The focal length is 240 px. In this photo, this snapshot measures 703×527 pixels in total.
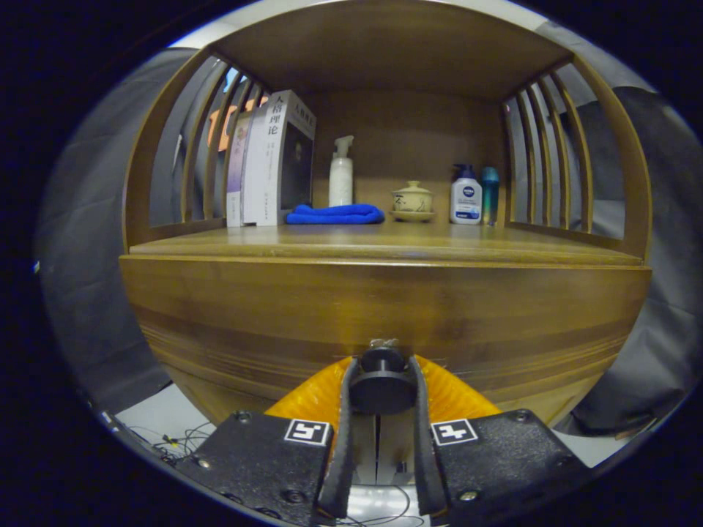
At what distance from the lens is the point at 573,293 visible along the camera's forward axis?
113mm

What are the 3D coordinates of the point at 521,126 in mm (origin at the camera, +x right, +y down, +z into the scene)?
(318, -321, 291)

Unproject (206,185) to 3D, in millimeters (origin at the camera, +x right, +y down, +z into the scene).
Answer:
(-232, -137, 296)

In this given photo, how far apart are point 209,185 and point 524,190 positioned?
56.0 centimetres

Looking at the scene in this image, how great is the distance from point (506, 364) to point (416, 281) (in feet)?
0.357

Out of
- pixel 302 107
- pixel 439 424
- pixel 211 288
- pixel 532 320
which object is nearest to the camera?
pixel 439 424

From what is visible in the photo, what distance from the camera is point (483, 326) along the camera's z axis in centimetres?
12.9

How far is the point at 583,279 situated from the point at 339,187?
16.20 inches

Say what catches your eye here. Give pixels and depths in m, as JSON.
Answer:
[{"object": "white lotion bottle", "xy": [466, 196], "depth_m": 0.397}, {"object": "white pump bottle", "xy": [341, 174], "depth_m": 0.420}, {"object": "small lidded ceramic cup", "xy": [412, 199], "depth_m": 0.378}, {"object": "folded blue cloth", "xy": [335, 214], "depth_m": 0.340}, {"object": "countertop stand upright books", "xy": [271, 157], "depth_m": 0.311}, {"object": "round black knob", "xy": [381, 380], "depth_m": 0.102}]

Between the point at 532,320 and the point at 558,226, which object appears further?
the point at 558,226

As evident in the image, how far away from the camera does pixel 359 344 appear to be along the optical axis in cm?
14.2

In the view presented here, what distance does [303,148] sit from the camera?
39.7 cm

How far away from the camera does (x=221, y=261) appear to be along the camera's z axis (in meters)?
0.146

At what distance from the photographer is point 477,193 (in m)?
0.391

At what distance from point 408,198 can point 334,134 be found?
0.249 meters

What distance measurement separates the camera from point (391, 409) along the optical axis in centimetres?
9.9

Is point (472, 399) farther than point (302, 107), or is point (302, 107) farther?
point (302, 107)

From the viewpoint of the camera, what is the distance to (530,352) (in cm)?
12.8
